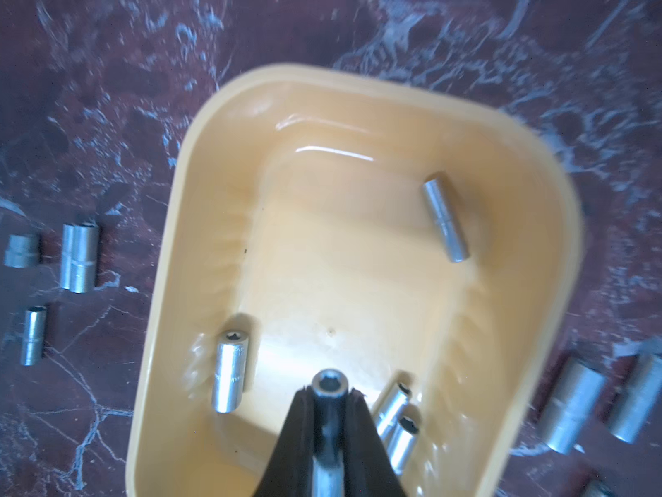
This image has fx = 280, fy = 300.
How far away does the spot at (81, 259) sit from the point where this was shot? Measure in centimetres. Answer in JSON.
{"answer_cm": 20.2}
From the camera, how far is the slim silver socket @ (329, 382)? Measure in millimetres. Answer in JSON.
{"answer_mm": 88}
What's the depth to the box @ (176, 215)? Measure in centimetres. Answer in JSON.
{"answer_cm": 12.8}
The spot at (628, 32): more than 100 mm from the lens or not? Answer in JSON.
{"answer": true}
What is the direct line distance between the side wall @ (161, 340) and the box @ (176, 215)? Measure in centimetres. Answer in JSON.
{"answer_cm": 6.0}
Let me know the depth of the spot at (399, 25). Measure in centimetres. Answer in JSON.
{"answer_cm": 16.2}
